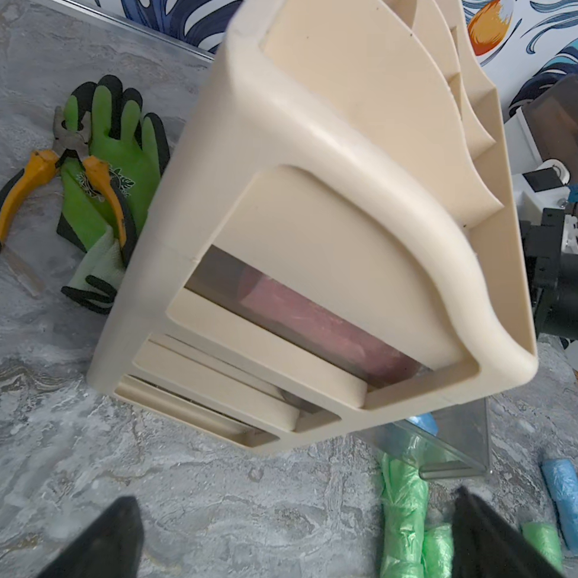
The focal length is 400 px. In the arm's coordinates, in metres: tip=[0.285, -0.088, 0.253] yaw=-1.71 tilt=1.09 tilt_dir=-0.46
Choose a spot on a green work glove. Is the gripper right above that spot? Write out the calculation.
Green work glove: pixel (109, 143)
Going straight down, the gripper lands at: (117, 533)
Gap right in the picture ≈ -0.076 m
Gap up in the picture ≈ 0.300 m
Picture right, in the arm's axes = (cos(yaw), sin(yaw)) = (cos(-1.71), sin(-1.71)) = (-0.139, -0.990)
Picture up, in the arm's axes = (-sin(yaw), cos(yaw)) = (0.990, -0.139)
Move = gap right × picture right + gap up × picture up = -0.076 × (-0.139, -0.990) + 0.300 × (0.990, -0.139) = (0.308, 0.034) m
Target = tip + move = (0.285, -0.088) + (0.308, 0.034) = (0.593, -0.054) m
Distance to move = √(0.308² + 0.034²) = 0.310 m
Lined up (within 0.02 m)? 0.310 ≥ 0.02, so no
